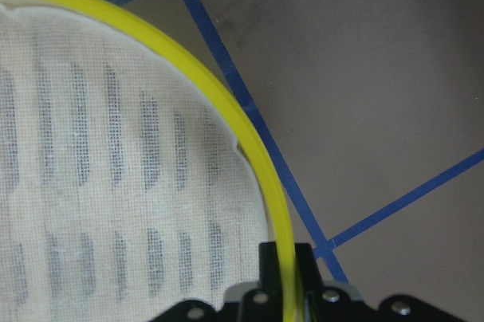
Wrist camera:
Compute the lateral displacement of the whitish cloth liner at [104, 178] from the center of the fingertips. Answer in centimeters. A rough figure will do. left: 8 cm
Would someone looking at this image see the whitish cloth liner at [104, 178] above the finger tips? yes
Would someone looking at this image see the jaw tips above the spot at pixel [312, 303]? yes
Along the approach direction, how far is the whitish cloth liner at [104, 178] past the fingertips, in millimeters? approx. 13 mm
